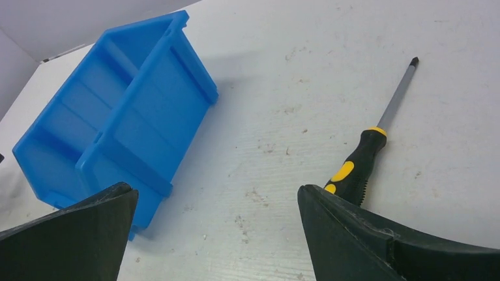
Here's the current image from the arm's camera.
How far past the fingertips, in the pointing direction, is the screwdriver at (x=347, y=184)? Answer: 0.038 m
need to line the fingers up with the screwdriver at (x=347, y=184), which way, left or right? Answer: Right
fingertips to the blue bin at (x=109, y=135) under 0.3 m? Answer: Yes
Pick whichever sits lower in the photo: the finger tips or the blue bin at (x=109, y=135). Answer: The finger tips
